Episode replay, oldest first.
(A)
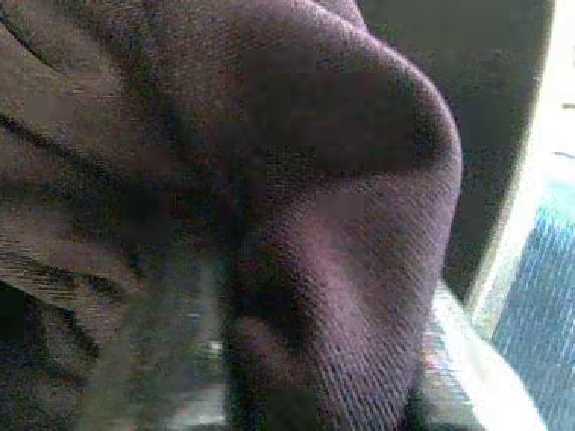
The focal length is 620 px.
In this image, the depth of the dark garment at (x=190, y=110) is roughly 7.8 cm.
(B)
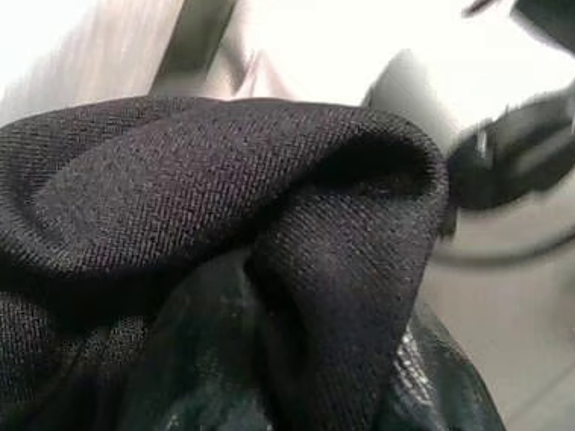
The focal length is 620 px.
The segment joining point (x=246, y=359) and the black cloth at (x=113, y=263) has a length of 2.1 cm.
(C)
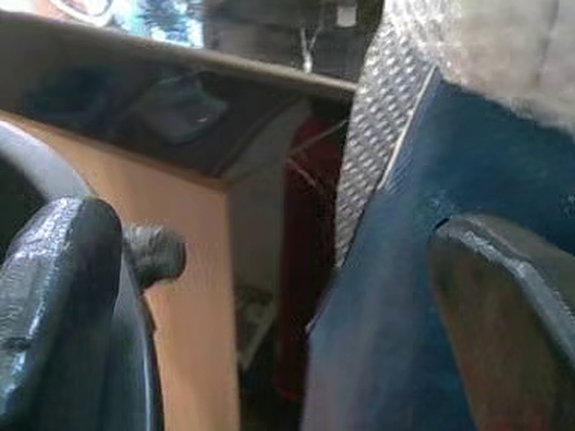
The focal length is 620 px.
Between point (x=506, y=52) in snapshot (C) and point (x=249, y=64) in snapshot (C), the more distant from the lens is point (x=249, y=64) in snapshot (C).
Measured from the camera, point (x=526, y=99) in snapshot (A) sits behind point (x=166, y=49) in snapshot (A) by 5.4 cm.
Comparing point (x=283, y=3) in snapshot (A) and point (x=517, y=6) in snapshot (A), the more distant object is point (x=517, y=6) in snapshot (A).
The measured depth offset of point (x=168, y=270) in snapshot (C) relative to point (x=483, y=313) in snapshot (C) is 5.8 cm.
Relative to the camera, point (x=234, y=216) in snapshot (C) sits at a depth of 45.7 cm.
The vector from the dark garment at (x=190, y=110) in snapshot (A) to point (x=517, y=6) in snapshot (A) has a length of 9.3 cm.
